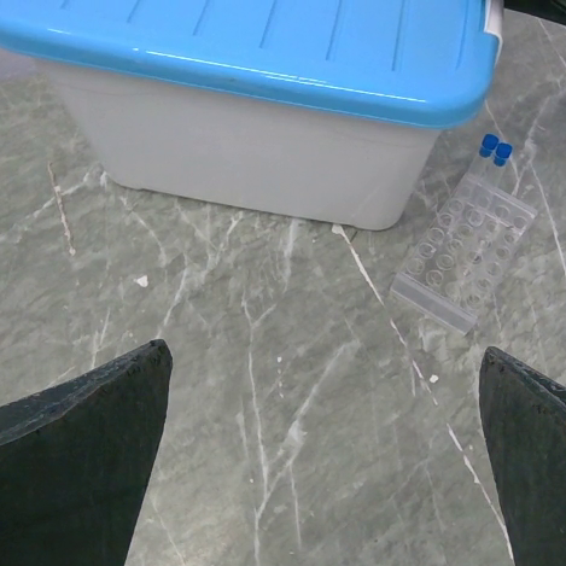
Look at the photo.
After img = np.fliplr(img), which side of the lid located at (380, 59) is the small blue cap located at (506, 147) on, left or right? left
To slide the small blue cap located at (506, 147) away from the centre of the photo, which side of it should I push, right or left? left
